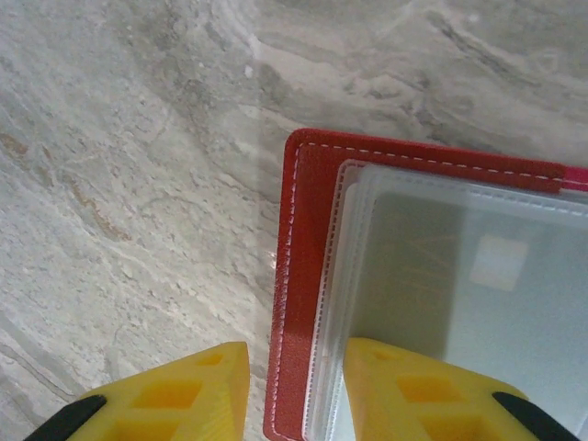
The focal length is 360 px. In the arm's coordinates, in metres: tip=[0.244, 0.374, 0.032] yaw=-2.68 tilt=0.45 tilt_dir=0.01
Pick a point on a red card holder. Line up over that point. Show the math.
Red card holder: at (315, 155)
Spot straight below the gripper: (311, 339)
Offset right in the picture ≈ 0.003 m
Offset up in the picture ≈ 0.050 m
Picture right, in the arm's axes = (cos(yaw), sin(yaw)) = (cos(-2.68), sin(-2.68)) = (-0.895, -0.445)
Picture up, in the arm's axes = (-sin(yaw), cos(yaw)) = (0.445, -0.895)
Move = offset right × picture right + offset up × picture up = 0.003 × (-0.895, -0.445) + 0.050 × (0.445, -0.895) = (0.020, -0.046) m
Target = tip + move = (0.244, 0.374) + (0.020, -0.046) = (0.264, 0.328) m
Distance to move = √(0.020² + (-0.046)²) = 0.050 m
Lined up to begin with (within 0.02 m)? 0.050 ≥ 0.02, so no
